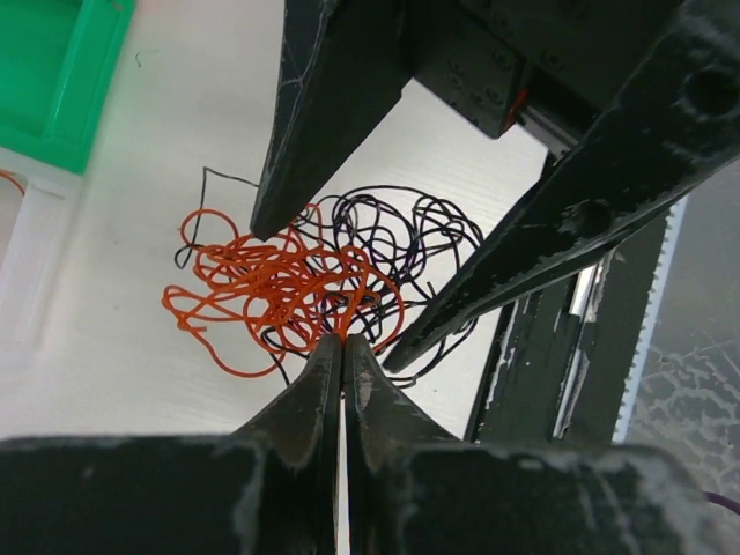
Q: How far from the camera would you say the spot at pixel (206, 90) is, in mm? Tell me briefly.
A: Seen from the camera, the spot at pixel (206, 90) lies at a depth of 341 millimeters.
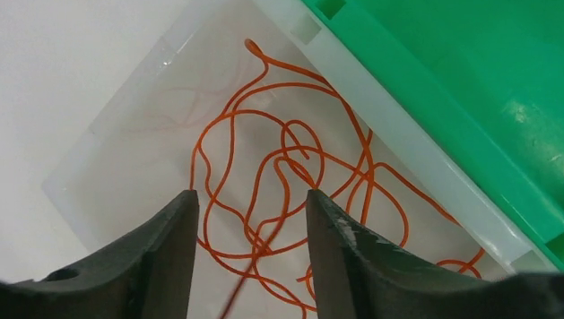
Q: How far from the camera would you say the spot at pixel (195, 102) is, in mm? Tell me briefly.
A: Seen from the camera, the spot at pixel (195, 102) lies at a depth of 189 millimeters.
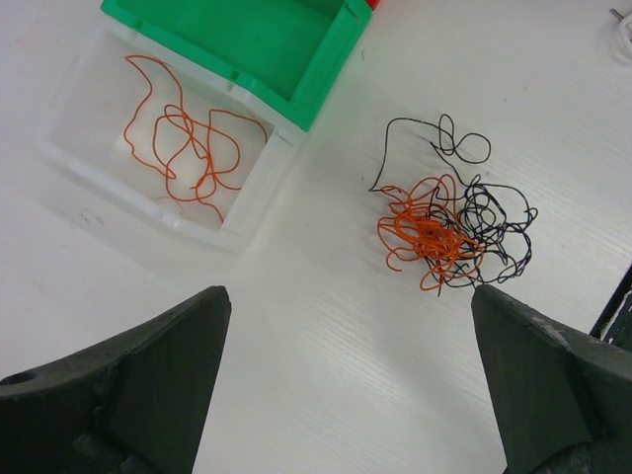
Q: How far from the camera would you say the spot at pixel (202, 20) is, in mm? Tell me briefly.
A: Seen from the camera, the spot at pixel (202, 20) lies at a depth of 418 millimeters.
